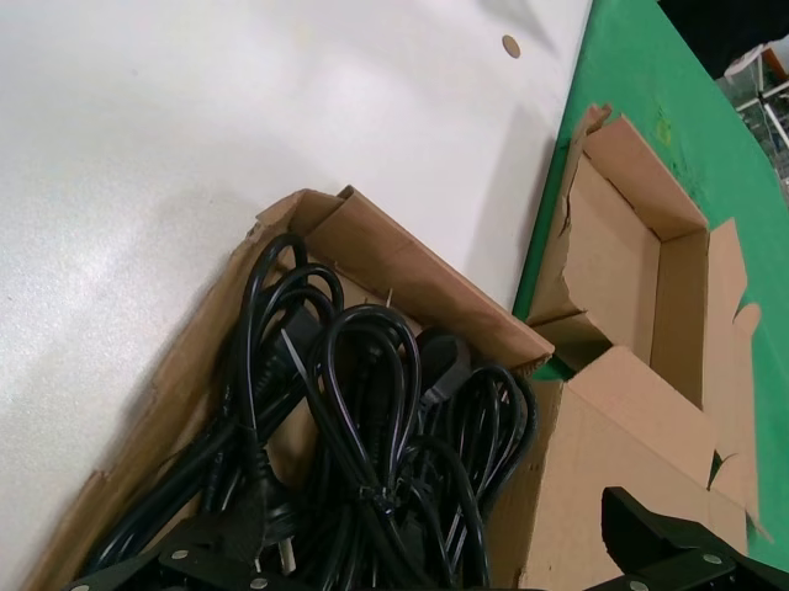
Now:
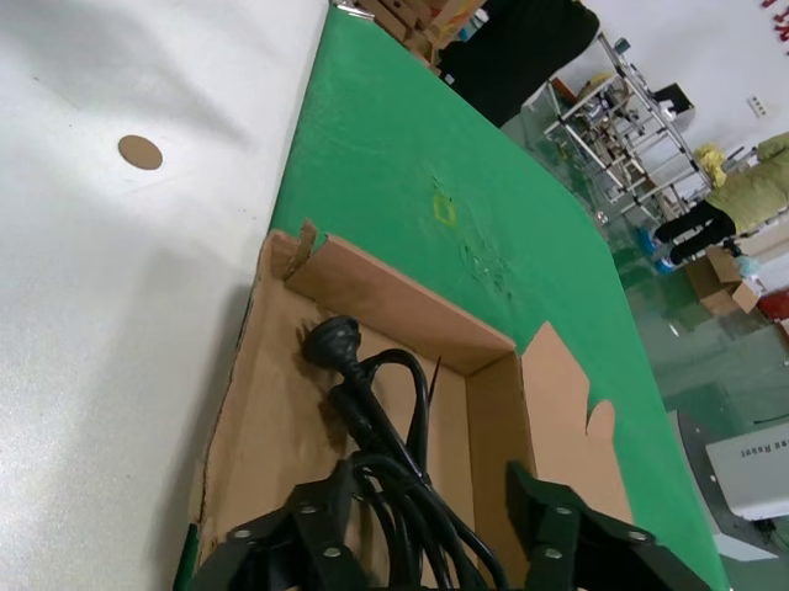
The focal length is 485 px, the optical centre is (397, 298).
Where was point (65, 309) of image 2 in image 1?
[487, 120]
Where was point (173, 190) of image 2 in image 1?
[524, 72]
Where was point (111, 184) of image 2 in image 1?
[500, 61]
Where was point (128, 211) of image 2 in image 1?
[507, 79]
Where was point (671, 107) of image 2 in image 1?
out of view
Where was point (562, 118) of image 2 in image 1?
[763, 96]
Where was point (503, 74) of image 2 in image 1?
[715, 35]
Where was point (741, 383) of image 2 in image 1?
out of view
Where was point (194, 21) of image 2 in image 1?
out of view
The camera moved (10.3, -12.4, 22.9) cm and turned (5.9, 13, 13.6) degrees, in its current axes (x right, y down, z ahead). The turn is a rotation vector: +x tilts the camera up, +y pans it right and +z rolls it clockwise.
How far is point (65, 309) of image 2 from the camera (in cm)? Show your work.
Match in image 1: (487, 120)
Lens distortion: small
Corrected for the turn = (487, 120) rotated by (-5.9, -13, -13.6) degrees = (339, 173)
Parallax in x = 339 - 65 = 274 px
Pixels from centre = 339 - 397 = -58 px
Depth = (focal length * move right - pixels from centre * move ahead) / parallax = (485 * 10.3 - (-58) * 22.9) / 274 = (4995.5 - (-1328.2)) / 274 = 6323.7 / 274 = 23.1 cm
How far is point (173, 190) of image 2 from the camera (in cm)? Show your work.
Match in image 1: (524, 72)
Lens distortion: small
Corrected for the turn = (524, 72) rotated by (-5.9, -13, -13.6) degrees = (362, 125)
Parallax in x = 362 - 173 = 189 px
Pixels from centre = 362 - 397 = -35 px
Depth = (focal length * move right - pixels from centre * move ahead) / parallax = (485 * 10.3 - (-35) * 22.9) / 189 = (4995.5 - (-801.5)) / 189 = 5797 / 189 = 30.7 cm
